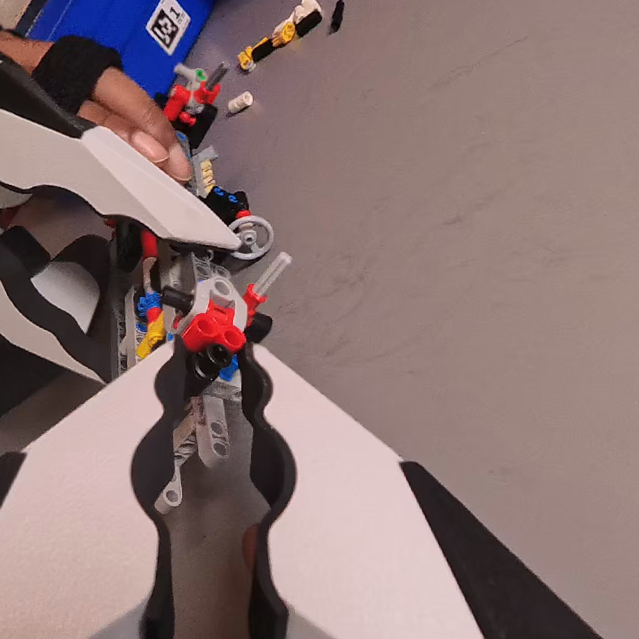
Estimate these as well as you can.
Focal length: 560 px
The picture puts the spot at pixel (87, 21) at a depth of 45.4 cm.
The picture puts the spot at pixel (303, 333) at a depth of 23.2 cm.
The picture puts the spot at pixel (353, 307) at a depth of 22.2 cm.
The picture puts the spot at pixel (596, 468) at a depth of 14.2 cm.
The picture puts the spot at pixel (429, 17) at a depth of 29.7 cm.
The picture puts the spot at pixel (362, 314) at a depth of 21.7 cm.
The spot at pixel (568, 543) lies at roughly 13.5 cm from the camera.
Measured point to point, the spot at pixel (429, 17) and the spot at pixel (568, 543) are 24.8 cm apart.
